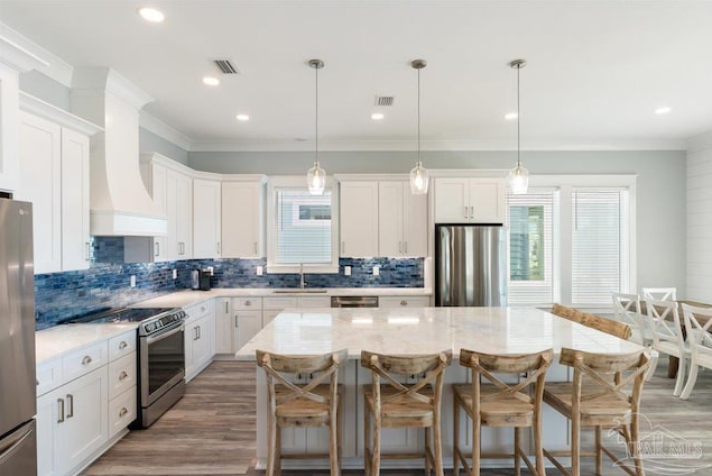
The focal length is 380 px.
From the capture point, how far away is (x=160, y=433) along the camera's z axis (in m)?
3.19

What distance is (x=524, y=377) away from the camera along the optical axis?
2587mm

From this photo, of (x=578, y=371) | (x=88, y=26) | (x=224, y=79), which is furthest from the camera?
(x=224, y=79)

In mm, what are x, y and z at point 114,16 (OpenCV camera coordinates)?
(-1529, -1404, 2422)

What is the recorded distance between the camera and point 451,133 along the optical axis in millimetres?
5172

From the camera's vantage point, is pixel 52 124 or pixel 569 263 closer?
pixel 52 124

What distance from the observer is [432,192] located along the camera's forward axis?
5097 mm

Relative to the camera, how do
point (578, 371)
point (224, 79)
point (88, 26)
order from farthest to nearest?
point (224, 79), point (88, 26), point (578, 371)

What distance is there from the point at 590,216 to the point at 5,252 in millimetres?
6410

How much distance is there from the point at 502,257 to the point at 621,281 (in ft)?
7.21

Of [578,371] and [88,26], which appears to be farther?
[88,26]

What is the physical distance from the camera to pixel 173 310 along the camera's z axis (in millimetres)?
3746

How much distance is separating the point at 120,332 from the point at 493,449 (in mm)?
2902

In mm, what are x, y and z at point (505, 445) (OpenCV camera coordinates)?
(1046, 1451, 2670)

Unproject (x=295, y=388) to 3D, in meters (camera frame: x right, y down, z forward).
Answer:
(-0.34, 0.84, 2.12)

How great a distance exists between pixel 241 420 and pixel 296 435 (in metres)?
1.09

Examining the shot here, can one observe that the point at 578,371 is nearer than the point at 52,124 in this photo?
Yes

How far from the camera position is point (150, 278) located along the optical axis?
4601 mm

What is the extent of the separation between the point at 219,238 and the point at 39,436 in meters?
3.30

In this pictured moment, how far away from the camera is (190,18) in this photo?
96.1 inches

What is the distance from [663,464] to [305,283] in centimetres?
425

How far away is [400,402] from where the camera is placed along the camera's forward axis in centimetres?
231

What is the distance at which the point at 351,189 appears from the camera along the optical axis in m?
5.33
